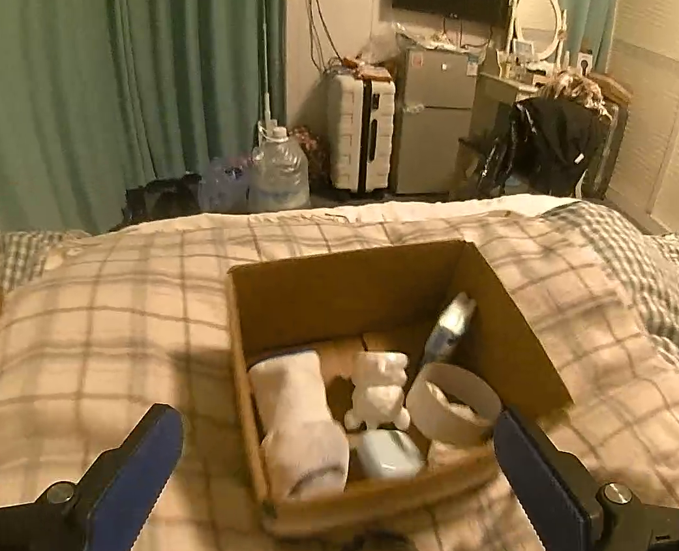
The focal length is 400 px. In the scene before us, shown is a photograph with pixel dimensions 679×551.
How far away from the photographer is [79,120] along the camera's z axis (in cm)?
132.7

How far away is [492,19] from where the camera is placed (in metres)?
1.917

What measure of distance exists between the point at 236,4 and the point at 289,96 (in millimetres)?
625

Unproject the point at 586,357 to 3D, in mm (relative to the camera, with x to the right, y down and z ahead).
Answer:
(249, 80, 344)

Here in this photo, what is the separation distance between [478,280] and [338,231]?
0.787ft

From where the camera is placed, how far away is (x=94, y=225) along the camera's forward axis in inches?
59.35

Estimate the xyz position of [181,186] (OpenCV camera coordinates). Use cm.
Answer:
(-89.0, -51.0, 211.3)

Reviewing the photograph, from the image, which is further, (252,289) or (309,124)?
(309,124)

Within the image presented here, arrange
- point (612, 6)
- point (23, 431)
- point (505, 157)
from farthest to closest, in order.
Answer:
point (612, 6), point (505, 157), point (23, 431)

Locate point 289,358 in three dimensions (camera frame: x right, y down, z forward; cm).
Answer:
(-3.8, 6.4, 30.4)

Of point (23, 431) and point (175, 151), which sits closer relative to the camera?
point (23, 431)

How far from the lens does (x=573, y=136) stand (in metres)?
1.221

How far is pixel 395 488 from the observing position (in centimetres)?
19.6

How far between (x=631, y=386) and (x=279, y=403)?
0.327m

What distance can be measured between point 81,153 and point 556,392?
1760 mm

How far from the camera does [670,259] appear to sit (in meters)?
0.528

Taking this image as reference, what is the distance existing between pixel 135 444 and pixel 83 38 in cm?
194.5

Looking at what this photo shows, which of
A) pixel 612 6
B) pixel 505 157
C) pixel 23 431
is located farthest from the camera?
pixel 612 6

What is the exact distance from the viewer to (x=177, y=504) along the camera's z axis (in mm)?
222

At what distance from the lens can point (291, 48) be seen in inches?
75.99

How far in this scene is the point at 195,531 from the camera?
0.208 m

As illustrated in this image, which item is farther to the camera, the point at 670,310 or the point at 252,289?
the point at 670,310

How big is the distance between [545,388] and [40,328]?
428 millimetres
